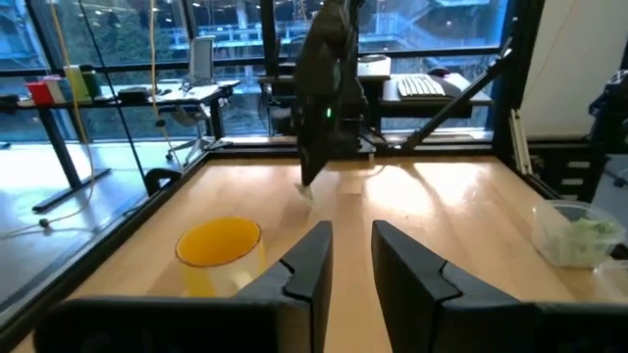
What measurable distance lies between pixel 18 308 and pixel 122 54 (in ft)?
10.834

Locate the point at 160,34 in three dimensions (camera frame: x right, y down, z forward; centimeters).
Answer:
(-147.1, -136.2, 295.8)

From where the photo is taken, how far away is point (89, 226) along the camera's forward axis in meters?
1.901

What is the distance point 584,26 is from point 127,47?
3419mm

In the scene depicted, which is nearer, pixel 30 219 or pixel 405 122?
pixel 405 122

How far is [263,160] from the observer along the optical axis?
80.1 centimetres

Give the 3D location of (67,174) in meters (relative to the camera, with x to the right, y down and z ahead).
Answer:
(-1.843, -0.042, 2.319)

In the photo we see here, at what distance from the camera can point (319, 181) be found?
0.679m

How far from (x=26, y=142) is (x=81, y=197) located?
168.7 centimetres

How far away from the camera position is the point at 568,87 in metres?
0.710

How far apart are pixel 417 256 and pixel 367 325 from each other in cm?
30.3

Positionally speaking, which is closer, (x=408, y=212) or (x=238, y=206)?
(x=408, y=212)

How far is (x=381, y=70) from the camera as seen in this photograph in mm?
1174

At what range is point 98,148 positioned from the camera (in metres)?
3.207

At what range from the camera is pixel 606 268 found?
1.091 ft

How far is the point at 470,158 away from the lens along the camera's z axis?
756 mm

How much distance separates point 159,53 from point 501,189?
327.4cm

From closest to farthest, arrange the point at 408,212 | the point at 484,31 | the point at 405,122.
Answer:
1. the point at 408,212
2. the point at 405,122
3. the point at 484,31

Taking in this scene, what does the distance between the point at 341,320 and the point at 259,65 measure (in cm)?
305.5

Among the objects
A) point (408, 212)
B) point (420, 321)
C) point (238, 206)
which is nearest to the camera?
point (420, 321)

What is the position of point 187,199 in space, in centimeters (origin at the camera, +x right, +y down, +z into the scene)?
(-25.6, 3.9, 62.8)

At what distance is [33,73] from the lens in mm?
3038

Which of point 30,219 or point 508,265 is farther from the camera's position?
point 30,219
